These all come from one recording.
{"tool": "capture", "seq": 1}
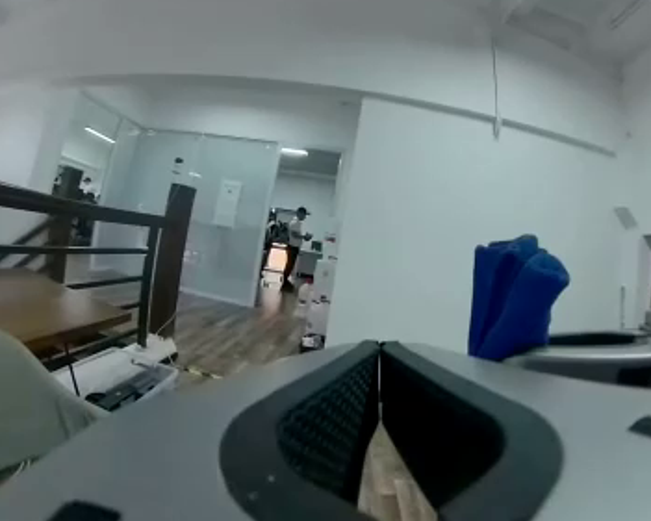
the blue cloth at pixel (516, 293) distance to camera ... 0.11m
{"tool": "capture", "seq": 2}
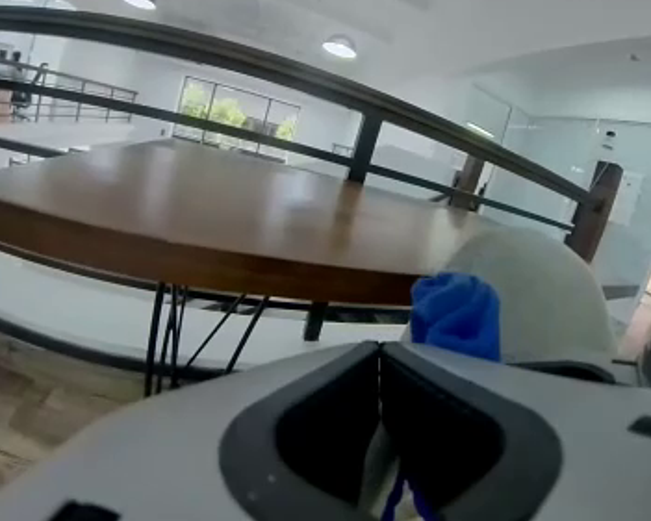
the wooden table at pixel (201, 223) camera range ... 0.20m
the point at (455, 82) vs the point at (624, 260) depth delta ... 0.85m
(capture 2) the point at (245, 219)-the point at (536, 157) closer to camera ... the point at (245, 219)
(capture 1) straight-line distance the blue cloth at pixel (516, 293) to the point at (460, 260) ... 1.85m
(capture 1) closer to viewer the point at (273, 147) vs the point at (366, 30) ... the point at (366, 30)
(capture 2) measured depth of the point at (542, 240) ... 0.21m
